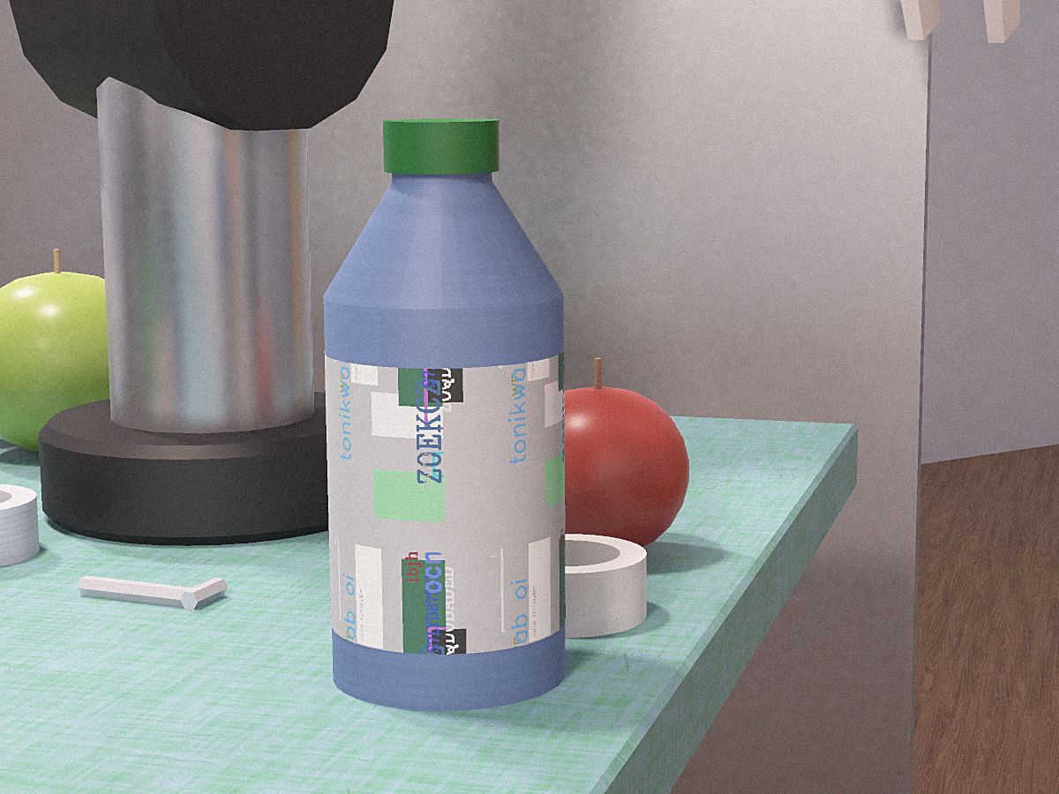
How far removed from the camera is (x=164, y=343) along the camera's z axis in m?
0.690

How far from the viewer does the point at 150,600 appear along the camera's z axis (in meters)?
0.605

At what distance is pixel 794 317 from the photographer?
1.088 m

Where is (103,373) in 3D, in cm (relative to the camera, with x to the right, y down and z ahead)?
(-17.4, -1.0, 80.8)

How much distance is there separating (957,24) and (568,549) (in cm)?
389.0

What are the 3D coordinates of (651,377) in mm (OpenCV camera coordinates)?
(69, -11, 1117)

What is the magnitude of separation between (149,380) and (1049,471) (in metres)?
3.847

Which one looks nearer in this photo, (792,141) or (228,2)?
(228,2)

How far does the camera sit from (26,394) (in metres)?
0.802

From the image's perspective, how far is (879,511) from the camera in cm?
109.3

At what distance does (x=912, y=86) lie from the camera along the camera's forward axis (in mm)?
1050

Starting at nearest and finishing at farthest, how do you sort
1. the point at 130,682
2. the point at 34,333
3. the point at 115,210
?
1. the point at 130,682
2. the point at 115,210
3. the point at 34,333

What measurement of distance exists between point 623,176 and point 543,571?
61.7cm

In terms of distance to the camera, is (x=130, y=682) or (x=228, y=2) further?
(x=228, y=2)

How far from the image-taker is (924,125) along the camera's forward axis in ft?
3.450

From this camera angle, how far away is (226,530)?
67.4 centimetres

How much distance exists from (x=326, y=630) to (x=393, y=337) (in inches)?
4.81

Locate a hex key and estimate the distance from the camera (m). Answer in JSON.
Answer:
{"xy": [153, 591], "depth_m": 0.604}
